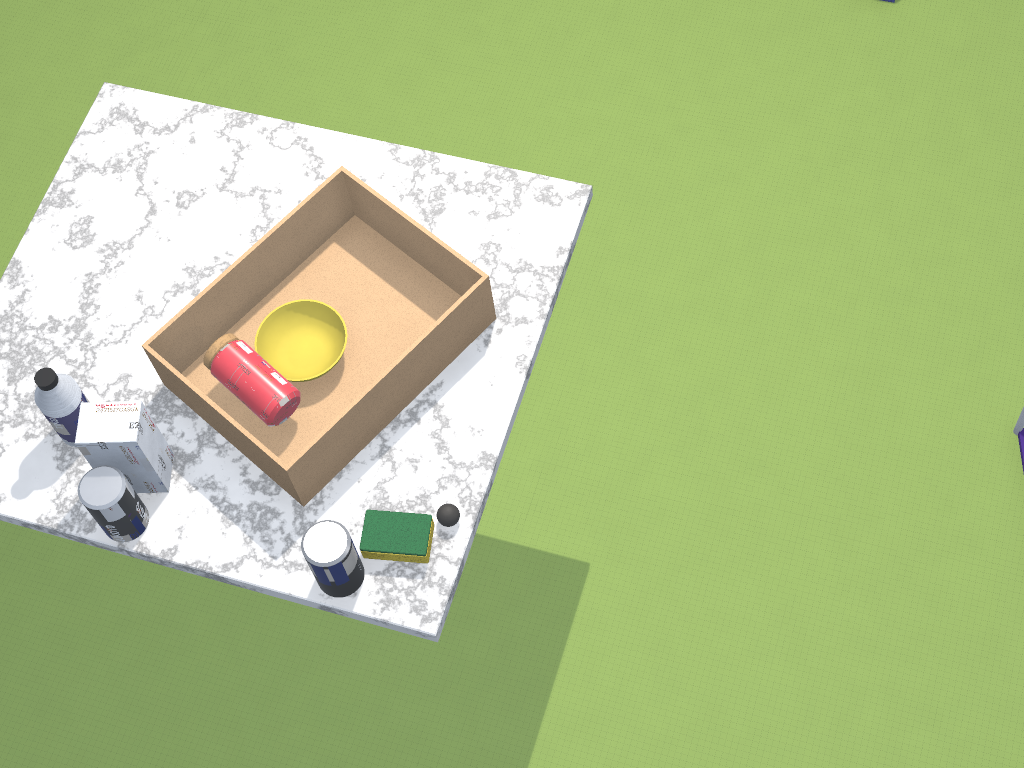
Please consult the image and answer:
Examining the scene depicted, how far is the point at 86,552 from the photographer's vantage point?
318.9cm

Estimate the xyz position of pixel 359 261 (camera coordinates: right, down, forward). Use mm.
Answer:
(-232, -186, 2460)

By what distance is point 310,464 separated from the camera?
2.215 metres

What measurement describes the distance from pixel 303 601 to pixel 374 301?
0.474 meters

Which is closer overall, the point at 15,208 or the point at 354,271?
the point at 354,271

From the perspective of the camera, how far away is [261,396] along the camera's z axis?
7.439ft

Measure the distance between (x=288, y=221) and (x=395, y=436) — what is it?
0.355 meters

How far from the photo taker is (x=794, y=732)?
114.60 inches

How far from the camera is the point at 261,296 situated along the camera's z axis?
2435 mm

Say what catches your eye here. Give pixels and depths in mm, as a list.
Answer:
- bowl (302,339): 2398 mm
- box (125,443): 2164 mm

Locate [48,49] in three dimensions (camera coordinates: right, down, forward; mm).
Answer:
(-1090, -787, 3808)

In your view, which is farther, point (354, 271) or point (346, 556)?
point (354, 271)

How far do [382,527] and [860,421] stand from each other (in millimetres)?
1307

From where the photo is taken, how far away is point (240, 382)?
227.8 centimetres

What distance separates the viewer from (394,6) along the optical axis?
3.785 metres

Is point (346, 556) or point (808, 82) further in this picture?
point (808, 82)

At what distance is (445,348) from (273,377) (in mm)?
248

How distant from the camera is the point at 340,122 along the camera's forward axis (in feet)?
11.937
